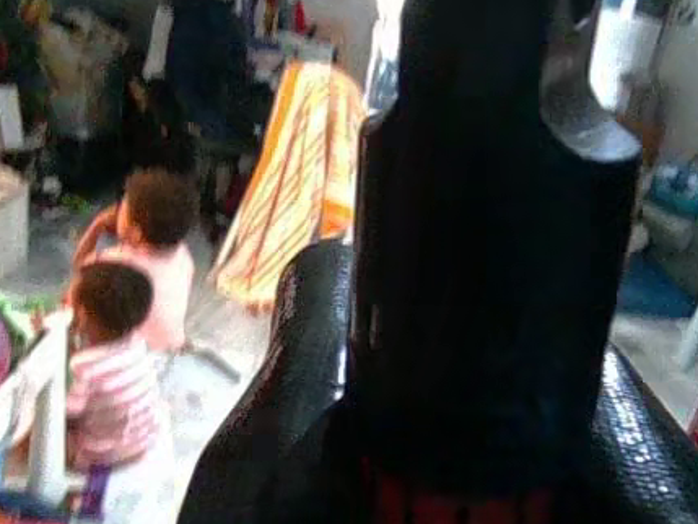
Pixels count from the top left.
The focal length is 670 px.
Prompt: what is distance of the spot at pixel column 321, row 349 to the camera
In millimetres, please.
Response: Approx. 68mm.

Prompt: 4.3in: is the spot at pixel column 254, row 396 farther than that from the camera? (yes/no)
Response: No.

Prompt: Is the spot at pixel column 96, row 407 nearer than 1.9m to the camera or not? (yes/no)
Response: Yes.

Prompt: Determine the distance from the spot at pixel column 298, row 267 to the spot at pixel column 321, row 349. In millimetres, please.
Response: Approx. 20mm.

